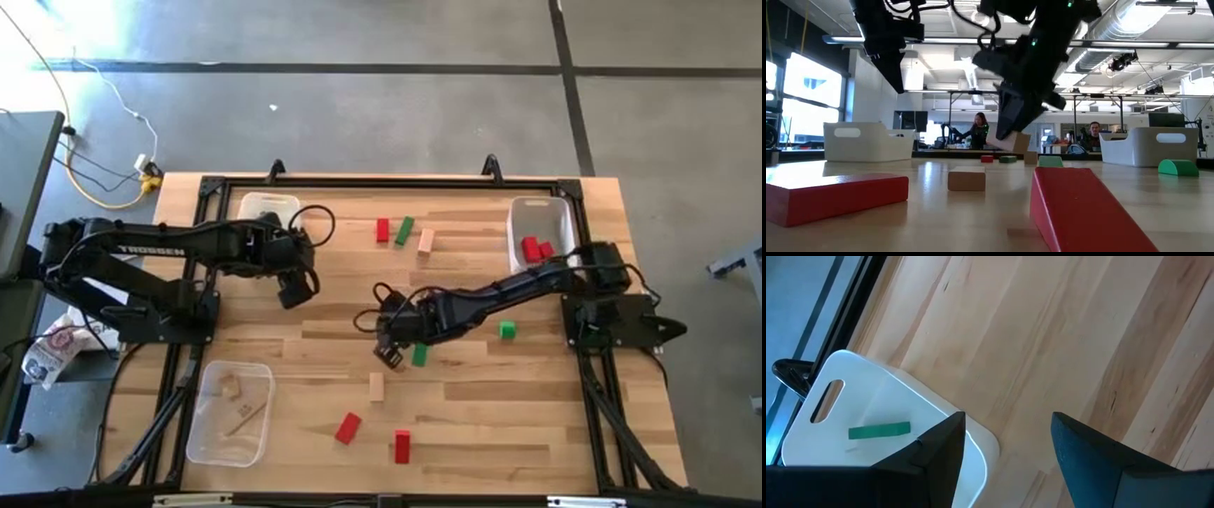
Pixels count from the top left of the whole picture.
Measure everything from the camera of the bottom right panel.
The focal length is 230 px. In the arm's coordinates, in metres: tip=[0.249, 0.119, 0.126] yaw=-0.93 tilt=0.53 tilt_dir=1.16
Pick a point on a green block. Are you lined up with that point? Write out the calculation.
Green block: pixel (880, 430)
Going straight down, the gripper lands at: (1038, 415)
Offset right in the image ~ -0.183 m
Offset up in the image ~ -0.018 m
Image right, in the arm's axes = (cos(yaw), sin(yaw)) = (cos(-0.93), sin(-0.93)) = (0.598, -0.802)
Image up, in the arm's axes = (-sin(yaw), cos(yaw)) = (0.802, 0.598)
Move = offset right * image right + offset up * image up = -0.183 * (0.598, -0.802) + (-0.018) * (0.802, 0.598) = (-0.124, 0.136) m
Goal = tip + move = (0.249, 0.119) + (-0.124, 0.136) = (0.125, 0.255) m
Distance to move = sqrt((-0.124)**2 + 0.136**2) = 0.184 m
Lined up (within 0.02 m)? 0.184 >= 0.02, so no
